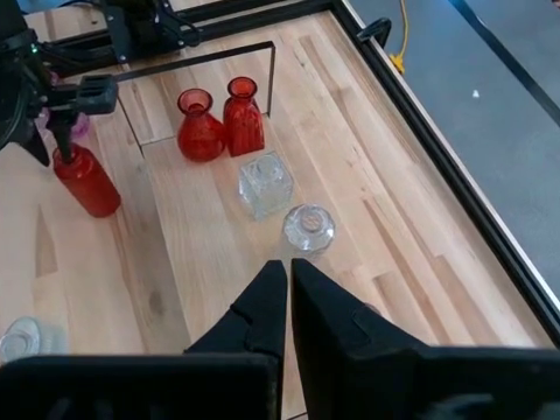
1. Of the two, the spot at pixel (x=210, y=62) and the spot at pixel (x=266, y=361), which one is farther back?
The spot at pixel (x=210, y=62)
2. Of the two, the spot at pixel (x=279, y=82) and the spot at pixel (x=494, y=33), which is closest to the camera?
The spot at pixel (x=279, y=82)
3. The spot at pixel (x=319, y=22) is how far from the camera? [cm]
74.5 cm
